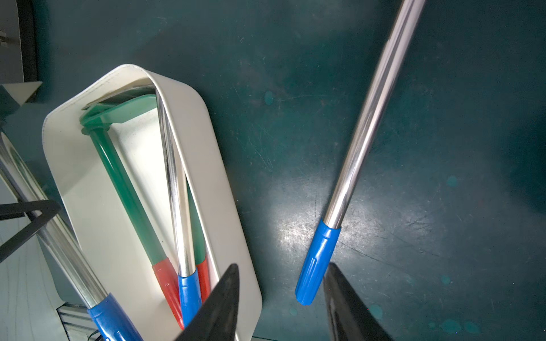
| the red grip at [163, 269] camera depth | 12.4 inches |
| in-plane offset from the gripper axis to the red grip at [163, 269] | 7.4 inches to the left / 7.6 inches down |
